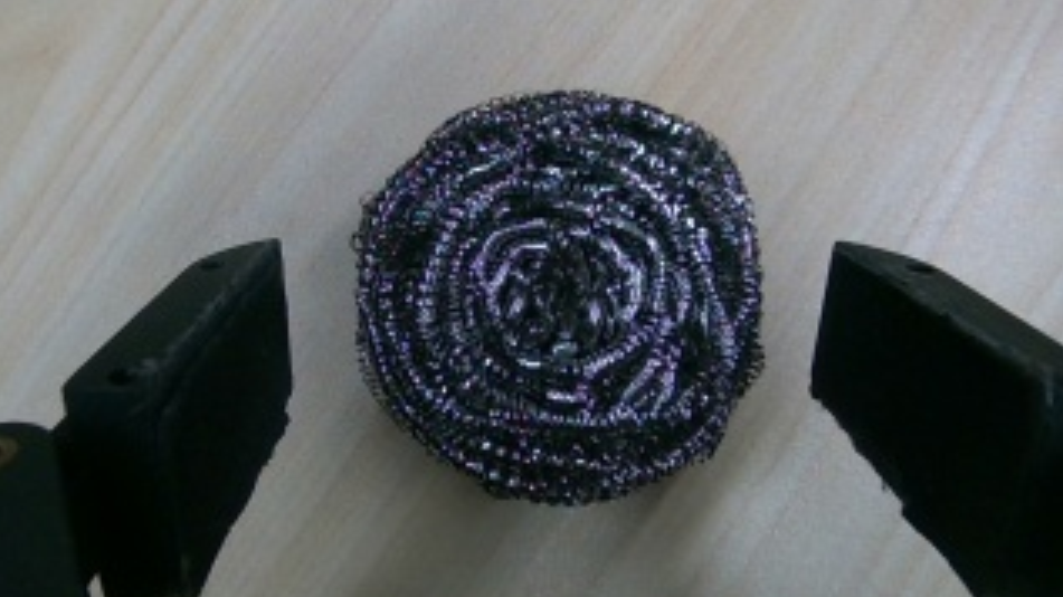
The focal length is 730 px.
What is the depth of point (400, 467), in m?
0.128
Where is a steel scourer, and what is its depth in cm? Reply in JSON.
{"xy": [558, 293], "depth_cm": 9.2}
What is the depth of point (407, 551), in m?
0.126
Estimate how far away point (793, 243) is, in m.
0.131
